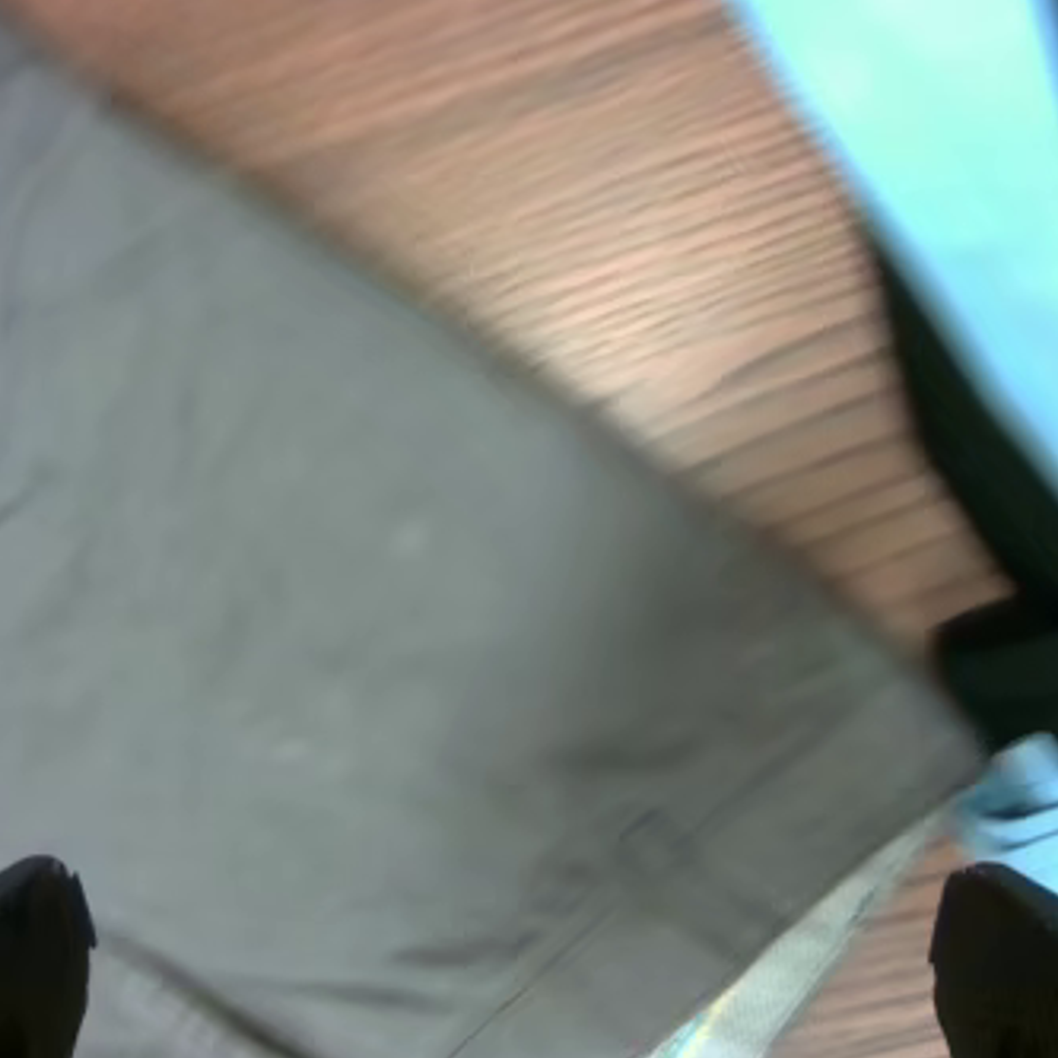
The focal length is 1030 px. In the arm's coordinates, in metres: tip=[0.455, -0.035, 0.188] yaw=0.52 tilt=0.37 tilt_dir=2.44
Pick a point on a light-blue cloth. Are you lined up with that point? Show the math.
Light-blue cloth: pixel (922, 65)
Where the gripper would land: (605, 606)
Offset right in the image: about 0.078 m
Offset up in the image: about 0.138 m
Image right, in the arm's axes = (cos(yaw), sin(yaw)) = (cos(0.52), sin(0.52)) = (0.868, 0.497)
Image up, in the arm's axes = (-sin(yaw), cos(yaw)) = (-0.497, 0.868)
Move = offset right * image right + offset up * image up = 0.078 * (0.868, 0.497) + 0.138 * (-0.497, 0.868) = (-0.001, 0.159) m
Target = tip + move = (0.455, -0.035) + (-0.001, 0.159) = (0.454, 0.124) m
Distance to move = sqrt((-0.001)^2 + 0.159^2) = 0.159 m
Lined up (within 0.02 m)? 0.159 >= 0.02, so no
